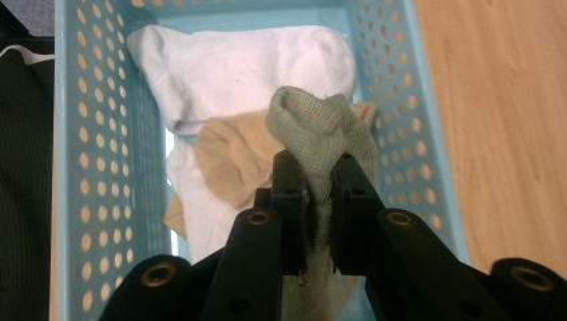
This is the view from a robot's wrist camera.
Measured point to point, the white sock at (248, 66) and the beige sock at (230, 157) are 0.08 m apart.
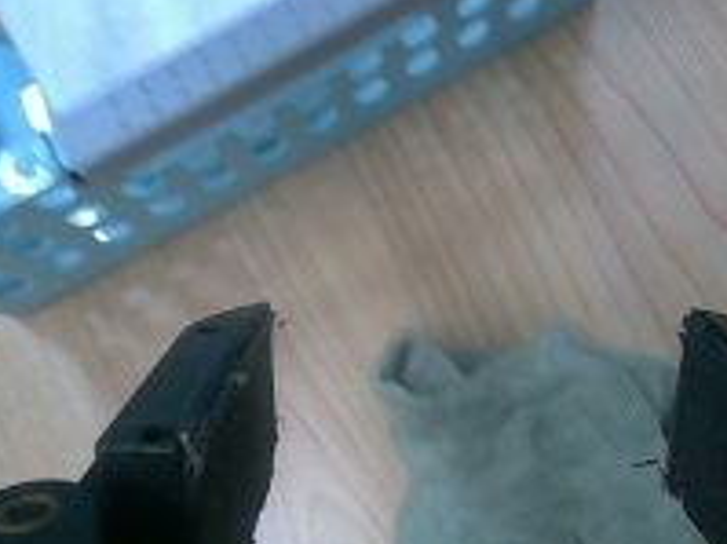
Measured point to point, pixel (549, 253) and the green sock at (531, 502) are 0.07 m apart.
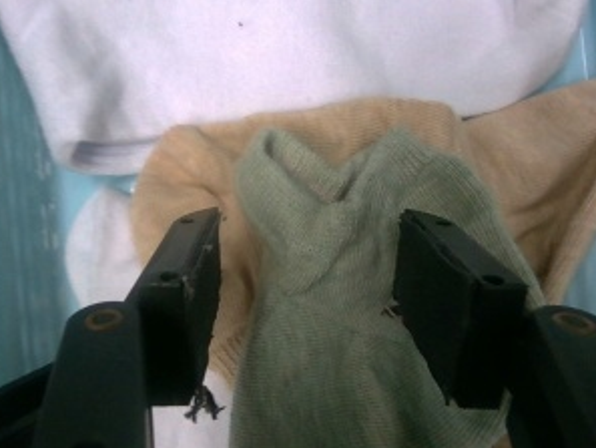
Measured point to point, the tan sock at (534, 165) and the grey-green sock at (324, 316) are 0.08 m apart.
